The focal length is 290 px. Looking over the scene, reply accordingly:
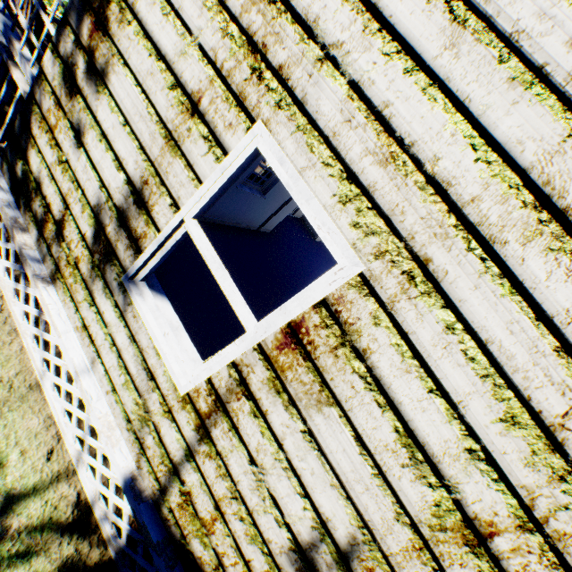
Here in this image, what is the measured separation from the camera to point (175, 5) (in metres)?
1.84

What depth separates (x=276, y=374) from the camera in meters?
1.73

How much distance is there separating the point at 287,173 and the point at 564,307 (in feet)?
4.50

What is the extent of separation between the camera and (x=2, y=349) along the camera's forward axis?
3.05 m

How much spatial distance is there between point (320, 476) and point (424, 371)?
2.90 ft

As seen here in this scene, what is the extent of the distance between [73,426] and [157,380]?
5.20ft

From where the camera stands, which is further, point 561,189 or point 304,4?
point 304,4

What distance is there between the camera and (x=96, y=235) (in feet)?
7.84

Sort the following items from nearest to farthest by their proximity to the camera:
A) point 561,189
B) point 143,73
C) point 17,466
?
point 561,189 < point 143,73 < point 17,466

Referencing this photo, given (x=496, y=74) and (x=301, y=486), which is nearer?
(x=496, y=74)

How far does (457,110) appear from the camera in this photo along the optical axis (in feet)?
4.02

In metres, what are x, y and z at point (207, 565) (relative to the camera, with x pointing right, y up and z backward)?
(-0.58, -2.07, -2.12)

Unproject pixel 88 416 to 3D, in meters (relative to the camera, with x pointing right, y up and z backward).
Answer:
(-1.95, -1.28, -2.82)

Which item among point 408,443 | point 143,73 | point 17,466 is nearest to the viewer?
point 408,443

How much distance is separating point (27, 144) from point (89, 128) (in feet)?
3.28

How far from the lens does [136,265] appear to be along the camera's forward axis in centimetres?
218

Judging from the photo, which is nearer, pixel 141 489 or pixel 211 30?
pixel 211 30

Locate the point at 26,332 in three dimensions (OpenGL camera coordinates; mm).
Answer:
(-2926, -519, -3223)

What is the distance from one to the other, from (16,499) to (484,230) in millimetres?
4095

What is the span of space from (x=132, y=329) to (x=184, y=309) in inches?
66.8

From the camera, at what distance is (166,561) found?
219cm

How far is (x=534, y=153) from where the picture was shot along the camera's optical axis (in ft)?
3.69

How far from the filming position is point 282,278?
23.1 feet
